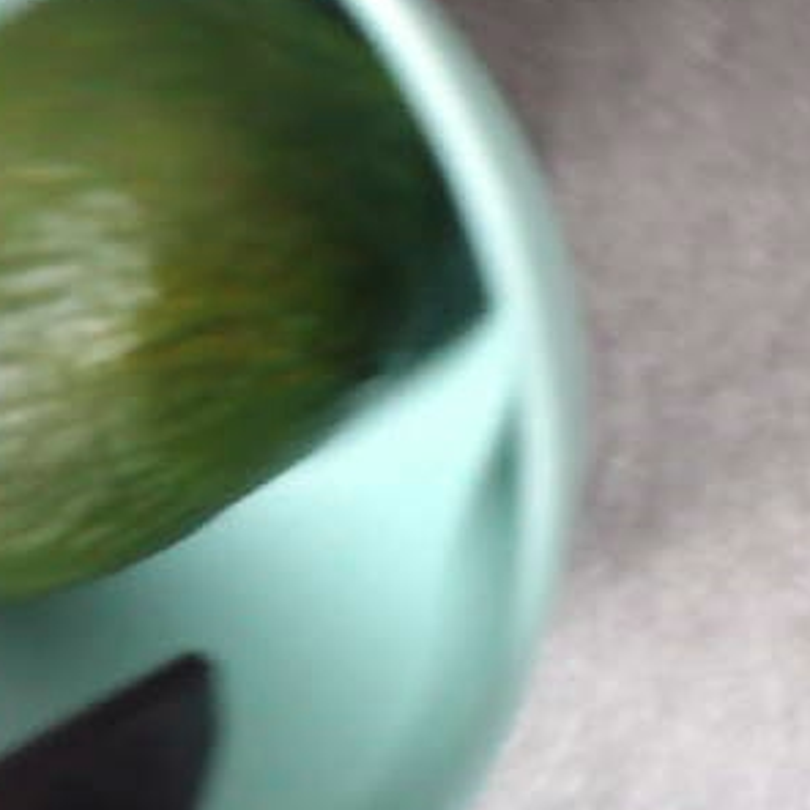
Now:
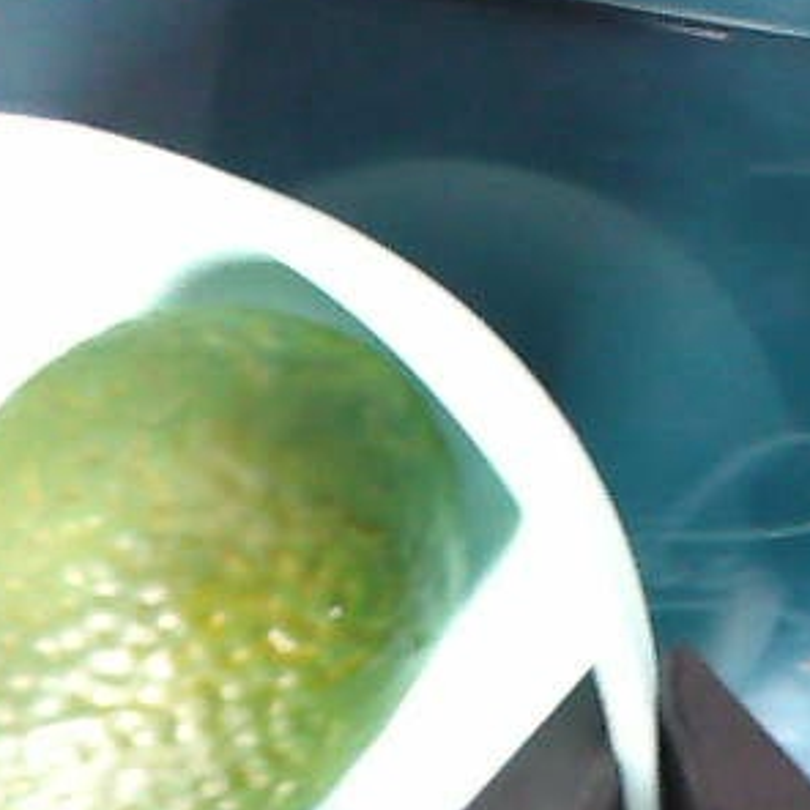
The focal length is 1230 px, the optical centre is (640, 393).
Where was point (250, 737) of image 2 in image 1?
moved
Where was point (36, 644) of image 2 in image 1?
moved
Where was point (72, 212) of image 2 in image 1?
out of view
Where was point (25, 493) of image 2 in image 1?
moved
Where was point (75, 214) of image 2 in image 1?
out of view
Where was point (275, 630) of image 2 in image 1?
moved
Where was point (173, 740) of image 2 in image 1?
moved
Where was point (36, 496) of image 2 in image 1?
moved
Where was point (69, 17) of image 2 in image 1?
out of view
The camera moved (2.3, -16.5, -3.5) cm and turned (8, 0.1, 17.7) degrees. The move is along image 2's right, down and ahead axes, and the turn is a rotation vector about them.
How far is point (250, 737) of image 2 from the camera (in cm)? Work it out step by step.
Match in image 1: it moved, so can't triangulate
Depth by eye ≈ 11.7 cm
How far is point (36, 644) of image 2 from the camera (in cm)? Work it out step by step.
Match in image 1: it moved, so can't triangulate
Depth by eye ≈ 11.4 cm
